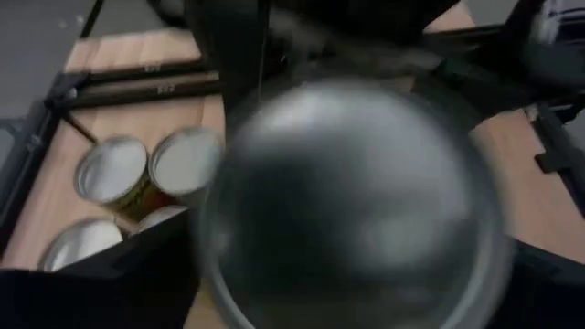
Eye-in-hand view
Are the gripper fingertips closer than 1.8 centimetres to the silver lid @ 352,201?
no

